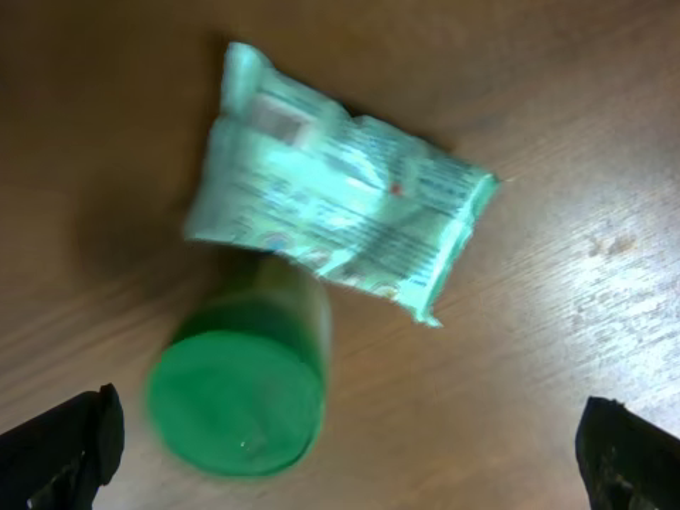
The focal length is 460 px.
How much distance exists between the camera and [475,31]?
20.1 cm

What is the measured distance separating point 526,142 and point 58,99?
0.22 meters

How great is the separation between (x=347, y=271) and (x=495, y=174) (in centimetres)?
8.7

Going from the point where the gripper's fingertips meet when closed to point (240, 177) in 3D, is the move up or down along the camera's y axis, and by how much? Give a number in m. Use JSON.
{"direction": "up", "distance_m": 0.067}

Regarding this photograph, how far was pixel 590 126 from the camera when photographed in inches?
8.39

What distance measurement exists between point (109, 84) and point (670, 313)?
30.5 cm

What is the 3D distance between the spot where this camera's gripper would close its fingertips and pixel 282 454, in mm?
90

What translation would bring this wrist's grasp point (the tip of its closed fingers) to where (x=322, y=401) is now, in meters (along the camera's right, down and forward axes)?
(-0.006, 0.019, 0.074)

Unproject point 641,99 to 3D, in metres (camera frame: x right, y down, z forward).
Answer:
(0.138, -0.071, 0.209)

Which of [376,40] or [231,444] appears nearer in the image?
[231,444]

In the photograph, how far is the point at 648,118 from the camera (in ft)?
0.69

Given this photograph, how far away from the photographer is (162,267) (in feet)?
0.78

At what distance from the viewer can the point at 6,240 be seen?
0.23m

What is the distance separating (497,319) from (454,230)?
0.248ft

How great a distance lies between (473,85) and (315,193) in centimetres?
8.9

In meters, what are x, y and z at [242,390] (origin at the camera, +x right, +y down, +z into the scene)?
(-0.035, 0.048, 0.165)

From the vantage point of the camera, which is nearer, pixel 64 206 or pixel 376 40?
pixel 376 40

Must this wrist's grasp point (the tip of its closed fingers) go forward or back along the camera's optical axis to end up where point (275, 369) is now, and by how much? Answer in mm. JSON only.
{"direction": "forward", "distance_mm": 67}

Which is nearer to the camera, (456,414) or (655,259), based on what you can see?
(655,259)

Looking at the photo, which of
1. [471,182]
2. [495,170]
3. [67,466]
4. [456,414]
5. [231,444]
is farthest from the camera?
[456,414]

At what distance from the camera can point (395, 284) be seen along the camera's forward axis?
19.7 centimetres

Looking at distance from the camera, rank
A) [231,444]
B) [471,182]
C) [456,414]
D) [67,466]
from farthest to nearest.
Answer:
[456,414] → [471,182] → [231,444] → [67,466]

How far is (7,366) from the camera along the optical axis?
25.9 centimetres

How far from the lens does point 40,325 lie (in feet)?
0.82

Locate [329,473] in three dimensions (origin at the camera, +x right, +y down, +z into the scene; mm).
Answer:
(-6, 133, 280)

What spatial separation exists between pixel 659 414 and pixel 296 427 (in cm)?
22.2

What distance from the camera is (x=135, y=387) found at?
26.2 centimetres
